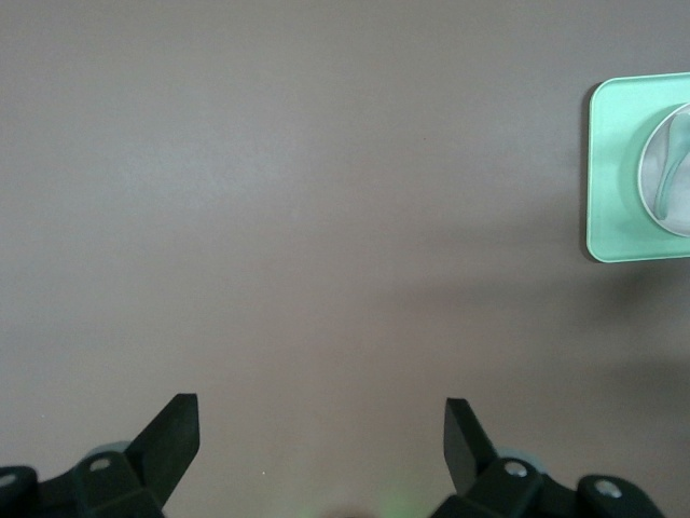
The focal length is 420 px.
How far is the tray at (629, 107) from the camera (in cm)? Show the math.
True size ≈ 26.6 cm
Edge pixels: (638, 77), (638, 259)
Apparent size = 259 - 77 = 182 px
Depth = focal length * true size / apparent size = 420 * 26.6 / 182 = 61.4 cm
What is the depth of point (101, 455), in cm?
10.7
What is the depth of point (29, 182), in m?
0.614
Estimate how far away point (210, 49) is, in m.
0.586
